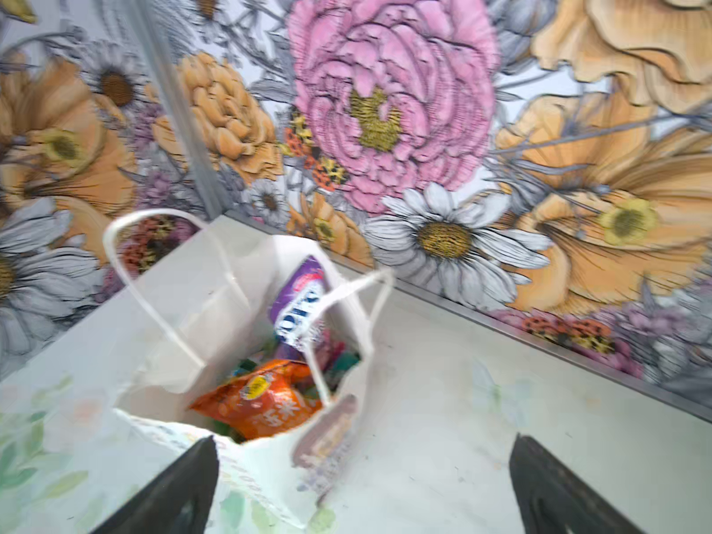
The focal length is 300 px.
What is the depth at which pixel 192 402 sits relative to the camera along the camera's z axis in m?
0.291

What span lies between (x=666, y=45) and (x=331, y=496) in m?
0.603

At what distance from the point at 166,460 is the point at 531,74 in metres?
0.686

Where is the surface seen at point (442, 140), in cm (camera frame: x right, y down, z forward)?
(12.9, -17.3, 44.7)

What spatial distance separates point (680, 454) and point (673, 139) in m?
0.422

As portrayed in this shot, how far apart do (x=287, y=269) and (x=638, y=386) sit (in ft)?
2.025

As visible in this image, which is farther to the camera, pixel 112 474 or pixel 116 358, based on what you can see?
pixel 116 358

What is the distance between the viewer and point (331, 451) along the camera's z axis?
294 mm

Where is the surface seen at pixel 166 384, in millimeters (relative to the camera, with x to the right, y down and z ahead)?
(-170, 99, 269)

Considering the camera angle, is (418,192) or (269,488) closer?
(269,488)

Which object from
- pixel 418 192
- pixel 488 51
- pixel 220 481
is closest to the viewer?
pixel 488 51

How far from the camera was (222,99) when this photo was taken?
2.096 feet

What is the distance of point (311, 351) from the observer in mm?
328

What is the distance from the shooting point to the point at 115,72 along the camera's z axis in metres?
0.599

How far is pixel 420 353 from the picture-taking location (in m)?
0.538

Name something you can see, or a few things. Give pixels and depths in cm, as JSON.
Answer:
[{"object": "orange packet", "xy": [264, 397], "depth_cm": 27.5}]

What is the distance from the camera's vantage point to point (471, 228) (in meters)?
0.505

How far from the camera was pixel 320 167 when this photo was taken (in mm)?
606
